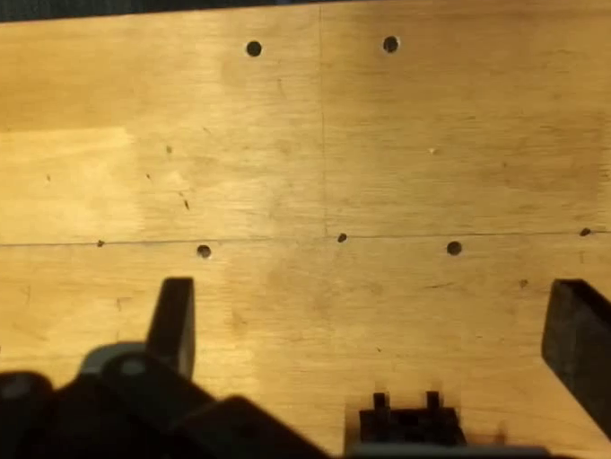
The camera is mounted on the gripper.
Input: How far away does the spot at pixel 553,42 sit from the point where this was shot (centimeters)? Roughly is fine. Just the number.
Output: 38
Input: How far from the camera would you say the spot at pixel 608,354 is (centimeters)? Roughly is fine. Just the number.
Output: 14
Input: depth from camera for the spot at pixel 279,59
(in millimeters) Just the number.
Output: 388
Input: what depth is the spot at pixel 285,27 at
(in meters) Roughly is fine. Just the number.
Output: 0.38
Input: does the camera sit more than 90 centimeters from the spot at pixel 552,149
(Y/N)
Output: N
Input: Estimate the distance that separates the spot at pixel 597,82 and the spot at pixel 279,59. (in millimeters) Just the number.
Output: 181
